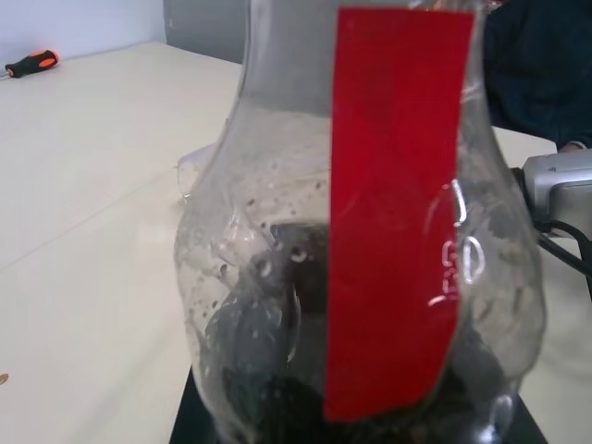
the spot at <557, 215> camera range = 9.9 inches
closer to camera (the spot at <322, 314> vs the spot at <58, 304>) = the spot at <322, 314>
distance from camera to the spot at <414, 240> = 3.8 inches
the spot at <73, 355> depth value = 8.3 inches
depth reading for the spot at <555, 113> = 32.6 inches
